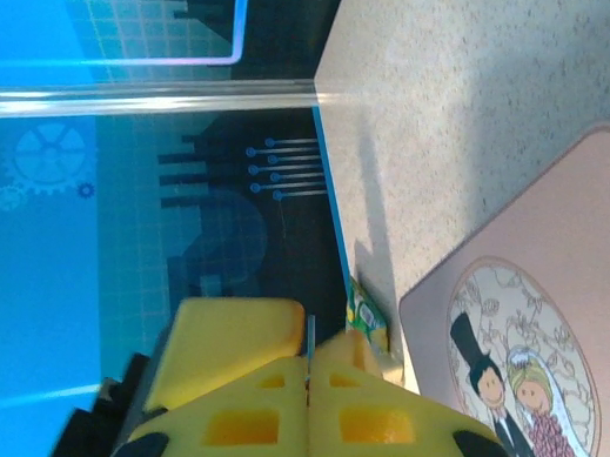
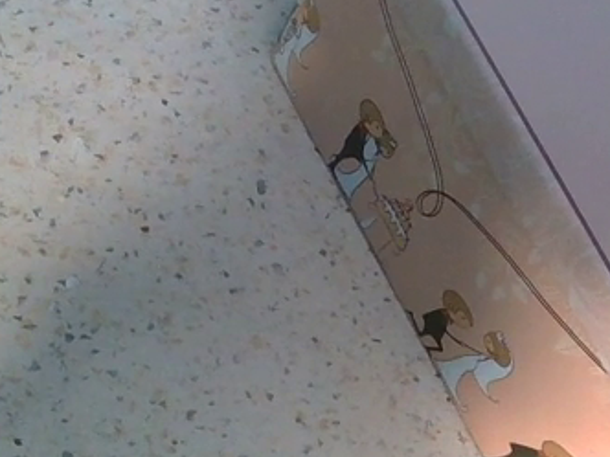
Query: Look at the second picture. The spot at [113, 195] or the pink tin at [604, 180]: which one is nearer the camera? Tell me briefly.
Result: The pink tin at [604, 180], it seems.
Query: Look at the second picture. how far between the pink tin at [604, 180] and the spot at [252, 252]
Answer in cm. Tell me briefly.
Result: Just about 10.6cm.
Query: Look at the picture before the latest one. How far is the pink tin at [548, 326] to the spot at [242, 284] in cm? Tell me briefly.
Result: Around 63.1cm, point to point.
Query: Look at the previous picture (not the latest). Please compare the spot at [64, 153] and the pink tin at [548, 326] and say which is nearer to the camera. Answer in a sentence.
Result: The pink tin at [548, 326] is closer to the camera.
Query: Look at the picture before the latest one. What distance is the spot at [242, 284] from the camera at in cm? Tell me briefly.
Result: 80.1cm.
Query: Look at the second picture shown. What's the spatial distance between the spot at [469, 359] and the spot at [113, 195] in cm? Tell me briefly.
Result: Around 11.9cm, point to point.
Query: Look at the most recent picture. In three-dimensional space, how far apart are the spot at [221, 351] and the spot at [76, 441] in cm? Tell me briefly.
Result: Close to 4.8cm.
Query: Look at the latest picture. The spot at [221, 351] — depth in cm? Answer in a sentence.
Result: It's 21.0cm away.
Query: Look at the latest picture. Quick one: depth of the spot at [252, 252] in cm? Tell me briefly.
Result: Looks like 22.6cm.
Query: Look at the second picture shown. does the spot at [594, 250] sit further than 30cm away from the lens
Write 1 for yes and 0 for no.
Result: 0
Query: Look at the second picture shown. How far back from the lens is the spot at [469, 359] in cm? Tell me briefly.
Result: Maybe 21.4cm.
